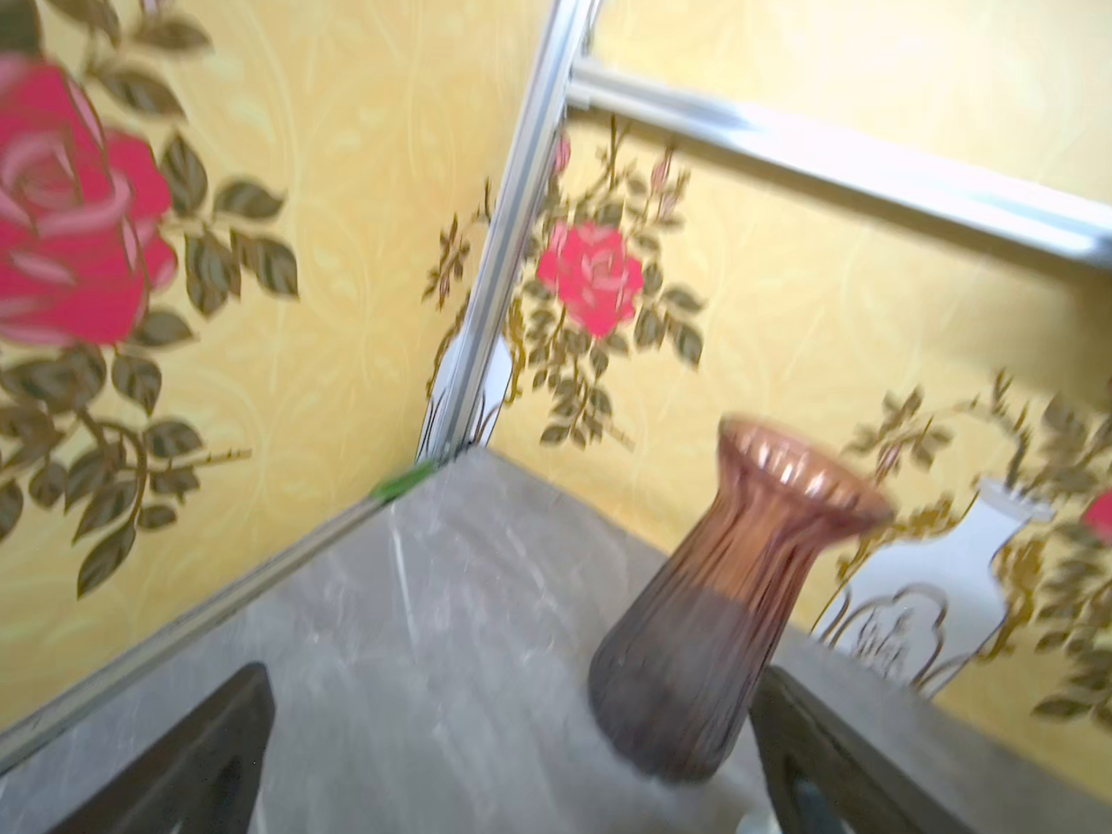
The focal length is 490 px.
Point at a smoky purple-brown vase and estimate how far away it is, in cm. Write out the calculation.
Pixel: (683, 654)
Opposite edges: (615, 747), (819, 450)
Size in pixels = sqrt((819 - 615)^2 + (747 - 450)^2) = 360 px
Physical size ≈ 22.7 cm
Depth = focal length * physical size / size in pixels = 490 * 22.7 / 360 = 30.9 cm
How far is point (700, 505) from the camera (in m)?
0.571
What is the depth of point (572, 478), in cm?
62.8
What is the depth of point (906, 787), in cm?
6.8
